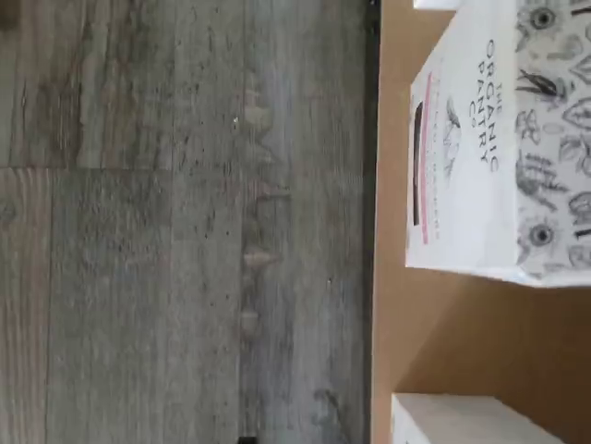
### For this image, determine the depth of the spot at pixel (515, 53). Use mm. Return JSON.
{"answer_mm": 186}

### Which one is more distant from the lens: the spot at pixel (136, 430) or the spot at pixel (535, 419)? Return JSON.
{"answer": "spot at pixel (136, 430)"}

### What's the depth of the spot at pixel (61, 33) in this frame? Use mm. Return JSON.
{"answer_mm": 433}

### What's the straight distance from the spot at pixel (112, 320) over to the spot at pixel (74, 286)? Use mm. Return JSON.
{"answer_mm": 38}

### what depth is the spot at pixel (557, 178) at
Use mm. Return JSON.
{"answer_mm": 180}

### If I'm looking through this camera, how far away is the spot at pixel (74, 286)? Use mm. Return JSON.
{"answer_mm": 423}

### Measure the spot at pixel (557, 178) to the spot at pixel (61, 33), straight line. Use mm. Return JSON.
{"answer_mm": 394}

### How far would I have to move to get from the spot at pixel (136, 430) to the spot at pixel (535, 419) in a straight line? Use mm. Return JSON.
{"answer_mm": 281}

